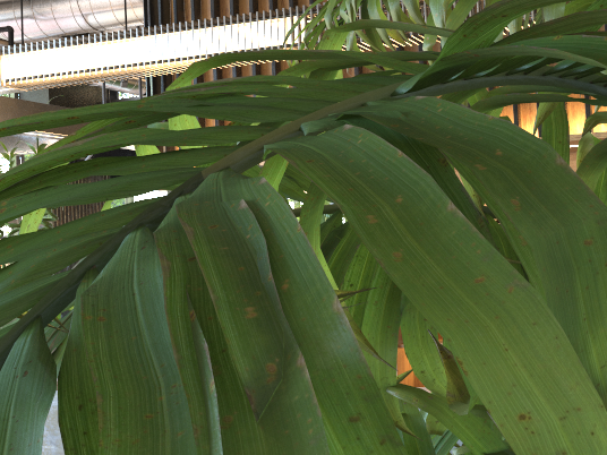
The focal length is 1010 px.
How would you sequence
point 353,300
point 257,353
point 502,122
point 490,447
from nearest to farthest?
1. point 257,353
2. point 502,122
3. point 490,447
4. point 353,300

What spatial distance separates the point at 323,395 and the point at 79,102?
1145 cm

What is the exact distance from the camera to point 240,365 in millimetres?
306

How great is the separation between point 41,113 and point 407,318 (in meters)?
0.51

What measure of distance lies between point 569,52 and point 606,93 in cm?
42

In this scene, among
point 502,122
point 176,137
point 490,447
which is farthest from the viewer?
point 490,447

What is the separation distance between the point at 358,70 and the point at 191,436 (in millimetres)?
4212

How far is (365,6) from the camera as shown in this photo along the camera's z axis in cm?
225

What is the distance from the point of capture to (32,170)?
21.9 inches

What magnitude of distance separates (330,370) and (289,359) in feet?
0.04

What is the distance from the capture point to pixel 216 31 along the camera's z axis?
3.54 metres

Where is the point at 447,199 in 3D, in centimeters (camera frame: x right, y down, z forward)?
(5, -1, 35)

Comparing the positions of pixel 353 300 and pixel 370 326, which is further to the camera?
pixel 353 300

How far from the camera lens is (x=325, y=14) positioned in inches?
76.7

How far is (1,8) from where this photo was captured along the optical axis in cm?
842

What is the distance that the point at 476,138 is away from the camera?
0.42 m

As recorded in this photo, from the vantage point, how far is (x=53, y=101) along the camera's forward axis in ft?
36.0

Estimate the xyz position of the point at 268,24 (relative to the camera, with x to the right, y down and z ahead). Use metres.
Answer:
(-0.12, -0.70, 3.46)

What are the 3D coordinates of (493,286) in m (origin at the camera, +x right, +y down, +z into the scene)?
(0.06, 0.02, 0.32)

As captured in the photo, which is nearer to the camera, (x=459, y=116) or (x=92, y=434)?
(x=92, y=434)

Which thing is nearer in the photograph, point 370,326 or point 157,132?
point 157,132

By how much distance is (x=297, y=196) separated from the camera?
4.02 ft

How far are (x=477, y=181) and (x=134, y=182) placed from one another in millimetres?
168
